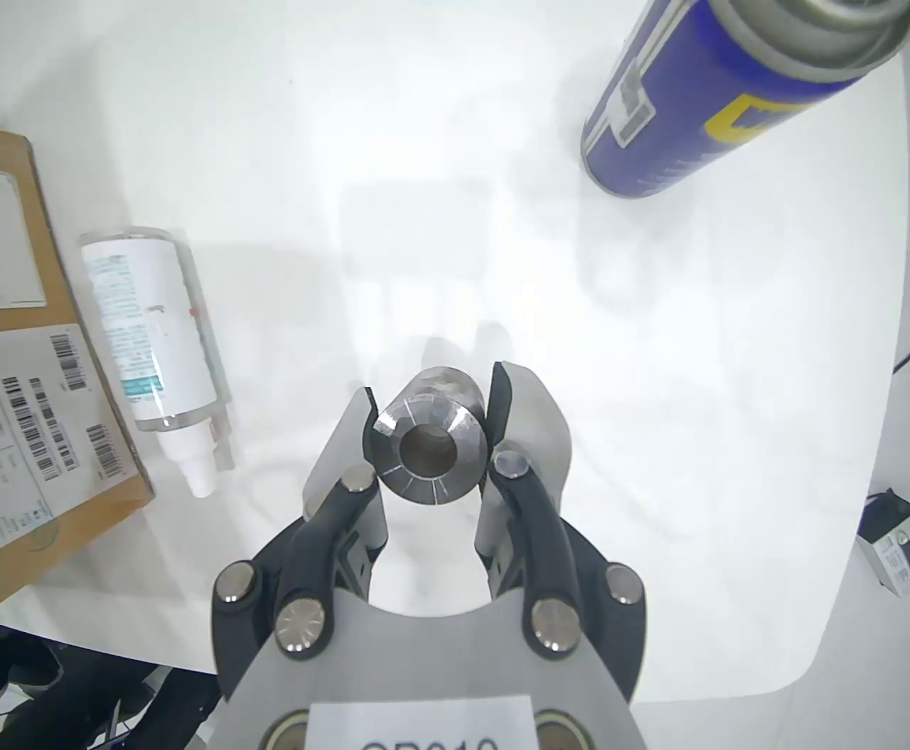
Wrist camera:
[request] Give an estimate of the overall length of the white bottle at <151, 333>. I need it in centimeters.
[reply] 14.0 centimeters
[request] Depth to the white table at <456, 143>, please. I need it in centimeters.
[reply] 14.4 centimeters
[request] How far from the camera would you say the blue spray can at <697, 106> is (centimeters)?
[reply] 6.9 centimeters
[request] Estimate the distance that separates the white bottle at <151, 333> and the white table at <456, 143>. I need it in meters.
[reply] 0.163 meters
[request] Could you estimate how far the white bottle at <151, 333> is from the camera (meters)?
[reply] 0.157 meters
